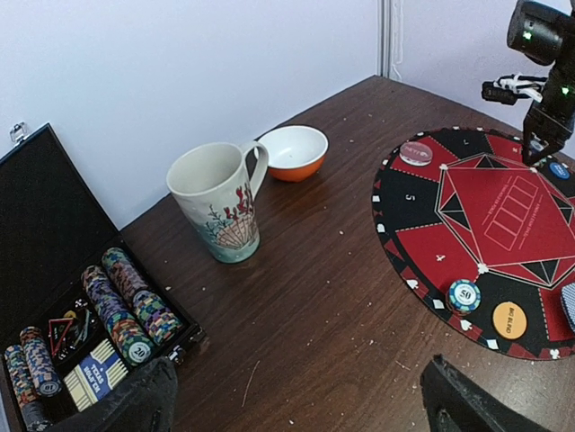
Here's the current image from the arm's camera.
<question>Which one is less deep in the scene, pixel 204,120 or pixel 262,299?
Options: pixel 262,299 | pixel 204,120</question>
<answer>pixel 262,299</answer>
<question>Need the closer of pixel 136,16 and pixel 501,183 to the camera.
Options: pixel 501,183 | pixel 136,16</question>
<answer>pixel 136,16</answer>
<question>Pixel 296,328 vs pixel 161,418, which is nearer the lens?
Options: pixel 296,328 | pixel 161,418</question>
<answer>pixel 161,418</answer>
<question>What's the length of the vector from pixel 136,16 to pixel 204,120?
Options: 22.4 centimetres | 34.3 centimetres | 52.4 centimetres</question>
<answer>22.4 centimetres</answer>
